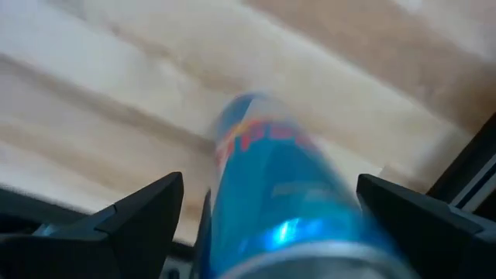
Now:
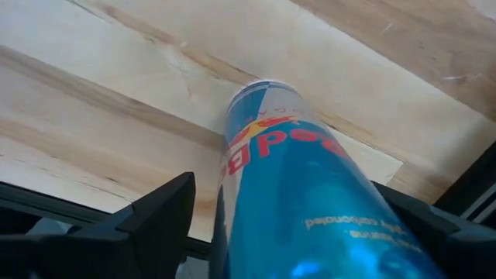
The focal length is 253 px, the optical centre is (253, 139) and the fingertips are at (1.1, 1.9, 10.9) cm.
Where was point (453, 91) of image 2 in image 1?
[426, 101]
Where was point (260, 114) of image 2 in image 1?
[245, 118]
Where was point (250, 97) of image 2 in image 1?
[240, 105]
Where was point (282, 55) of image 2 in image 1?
[271, 70]
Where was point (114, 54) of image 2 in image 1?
[114, 67]
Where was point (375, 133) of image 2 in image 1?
[357, 142]
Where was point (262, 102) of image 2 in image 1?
[248, 108]
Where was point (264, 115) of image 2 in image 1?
[249, 119]
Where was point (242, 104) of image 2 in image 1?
[231, 111]
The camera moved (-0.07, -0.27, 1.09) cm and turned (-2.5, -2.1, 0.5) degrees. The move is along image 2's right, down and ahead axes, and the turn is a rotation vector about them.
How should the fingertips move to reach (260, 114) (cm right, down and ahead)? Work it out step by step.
In image 1: (245, 118)
Lens distortion: small
With the camera's turn undone = (245, 118) rotated by (2.5, 2.1, -0.5) degrees = (254, 107)
Disparity in y = 107 - 114 = -7 px, too small to triangulate
Depth by eye: about 10.2 cm
Right of the camera = (x - centre x) * depth / focal length = (260 - 253) * 10.2 / 253 = 0.3 cm
Down from the camera = (y - centre y) * depth / focal length = (114 - 139) * 10.2 / 253 = -1.0 cm
Offset = (right, down, depth) - fingertips = (0.3, -1.0, 10.2) - (1.1, 1.9, 10.9) = (-0.8, -2.9, -0.7) cm
Would the fingertips close on that exact spot? no
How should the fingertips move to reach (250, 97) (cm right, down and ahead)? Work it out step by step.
In image 1: (240, 105)
Lens distortion: small
With the camera's turn undone = (240, 105) rotated by (2.5, 2.1, -0.5) degrees = (249, 94)
Disparity in y = 94 - 97 = -3 px, too small to triangulate
Depth by eye: about 13.1 cm
Right of the camera = (x - centre x) * depth / focal length = (250 - 253) * 13.1 / 253 = -0.2 cm
Down from the camera = (y - centre y) * depth / focal length = (97 - 139) * 13.1 / 253 = -2.2 cm
Offset = (right, down, depth) - fingertips = (-0.2, -2.2, 13.1) - (1.1, 1.9, 10.9) = (-1.3, -4.1, 2.2) cm
Would the fingertips close on that exact spot? no
